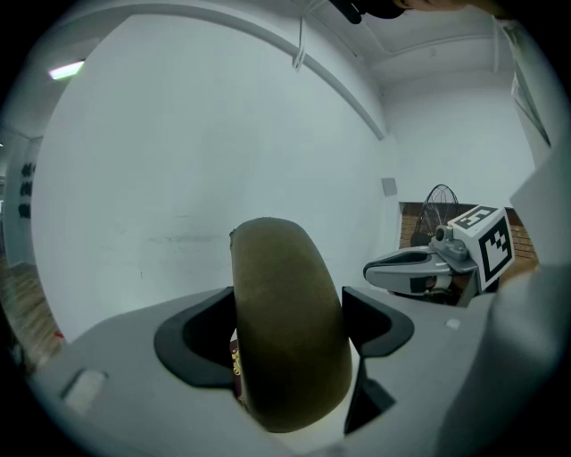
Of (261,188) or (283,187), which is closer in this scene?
(261,188)

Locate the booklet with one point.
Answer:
(235, 362)

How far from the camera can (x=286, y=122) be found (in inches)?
19.33

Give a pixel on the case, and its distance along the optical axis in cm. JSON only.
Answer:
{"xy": [289, 330], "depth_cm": 6.2}

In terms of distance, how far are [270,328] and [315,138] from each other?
741 mm

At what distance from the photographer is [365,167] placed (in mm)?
932

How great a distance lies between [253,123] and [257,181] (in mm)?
222

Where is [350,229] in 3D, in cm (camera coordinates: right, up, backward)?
(42.6, -1.8, -85.5)

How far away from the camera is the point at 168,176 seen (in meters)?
0.29

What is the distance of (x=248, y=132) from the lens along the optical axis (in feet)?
1.34

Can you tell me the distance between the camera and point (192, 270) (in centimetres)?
35.7

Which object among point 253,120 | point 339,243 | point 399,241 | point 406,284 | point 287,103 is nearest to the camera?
point 406,284

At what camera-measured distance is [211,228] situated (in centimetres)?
38.5

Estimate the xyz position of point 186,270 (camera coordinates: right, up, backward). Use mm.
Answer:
(-308, -131, -346)

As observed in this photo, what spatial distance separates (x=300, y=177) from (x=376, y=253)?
1.25m

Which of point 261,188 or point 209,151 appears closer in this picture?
point 209,151

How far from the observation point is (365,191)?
953mm

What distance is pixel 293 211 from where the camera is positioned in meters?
0.56

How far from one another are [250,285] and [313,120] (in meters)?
0.78
